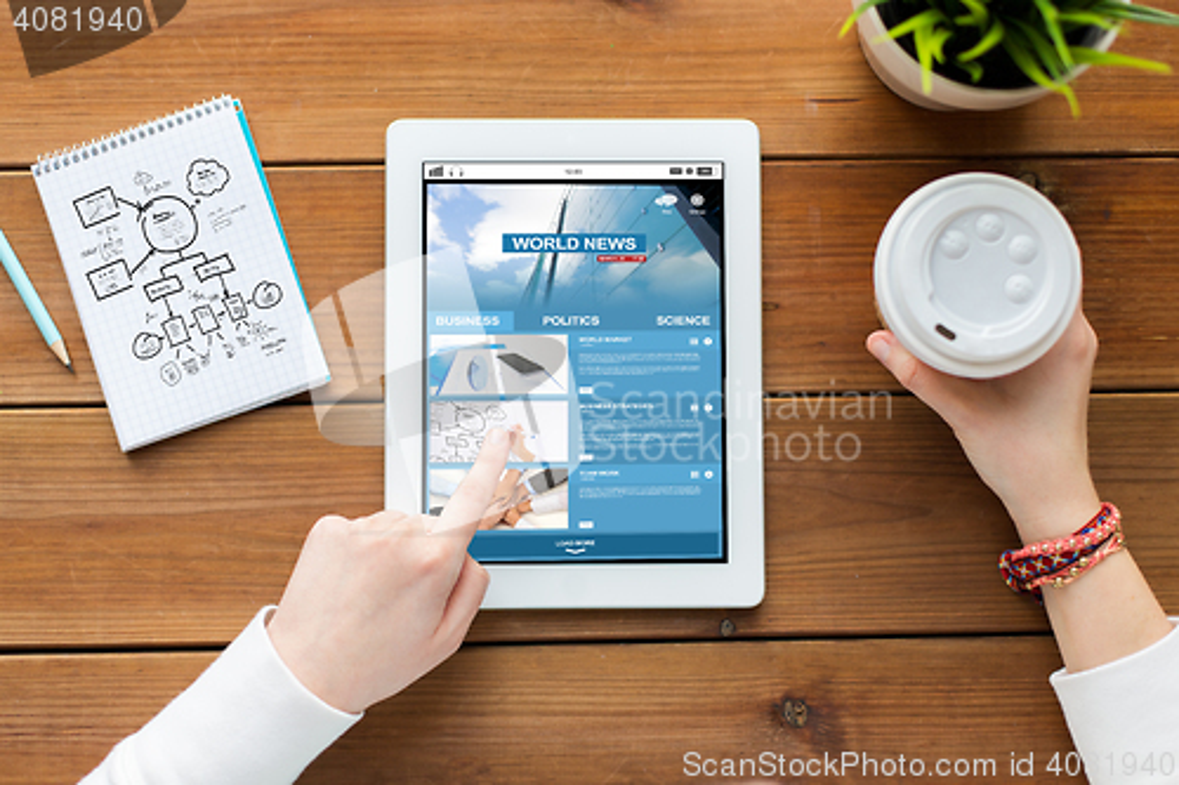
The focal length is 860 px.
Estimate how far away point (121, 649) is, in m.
0.432
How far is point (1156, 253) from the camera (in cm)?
44.2
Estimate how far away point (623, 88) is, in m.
0.440
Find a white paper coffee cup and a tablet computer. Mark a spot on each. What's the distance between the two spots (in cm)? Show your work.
White paper coffee cup: at (977, 274), depth ~ 37.2 cm
Tablet computer: at (583, 352), depth ~ 42.3 cm
Gap in the image plane ~ 17.4 cm
Depth gap = 42.3 - 37.2 = 5.1 cm
Distance = sqrt(gap in the image plane**2 + depth gap**2) = sqrt(17.4**2 + 5.1**2) = 18.1 cm
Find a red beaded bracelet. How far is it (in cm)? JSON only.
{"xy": [1064, 555], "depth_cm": 40.2}
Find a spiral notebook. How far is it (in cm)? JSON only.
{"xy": [180, 272], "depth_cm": 43.0}
